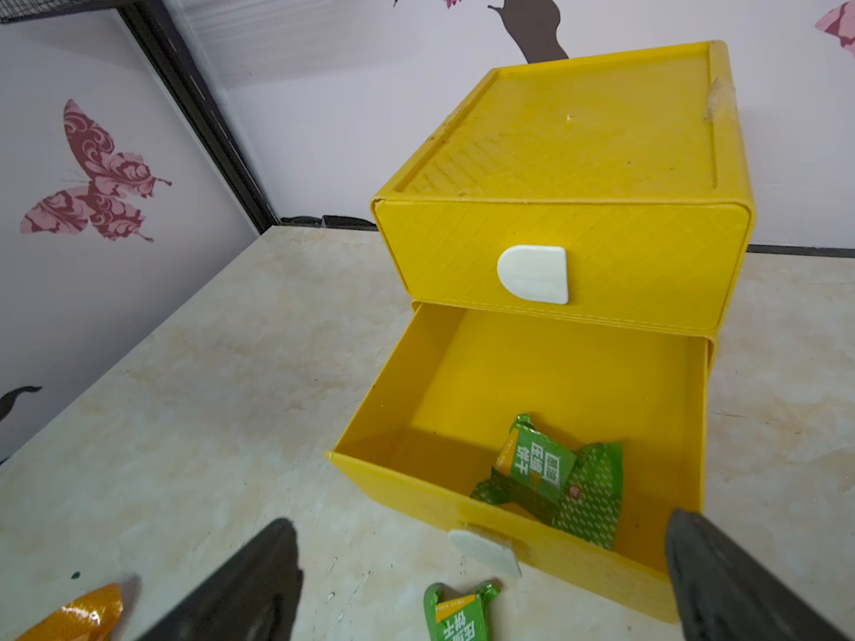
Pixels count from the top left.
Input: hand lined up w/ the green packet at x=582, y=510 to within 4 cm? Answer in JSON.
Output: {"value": false}
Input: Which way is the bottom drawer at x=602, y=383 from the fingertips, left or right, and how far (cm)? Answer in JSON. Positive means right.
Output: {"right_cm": 8}
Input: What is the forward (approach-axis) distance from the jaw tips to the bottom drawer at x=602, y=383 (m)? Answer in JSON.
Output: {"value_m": 0.17}
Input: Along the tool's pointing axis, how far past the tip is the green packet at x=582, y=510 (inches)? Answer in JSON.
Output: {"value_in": 3}
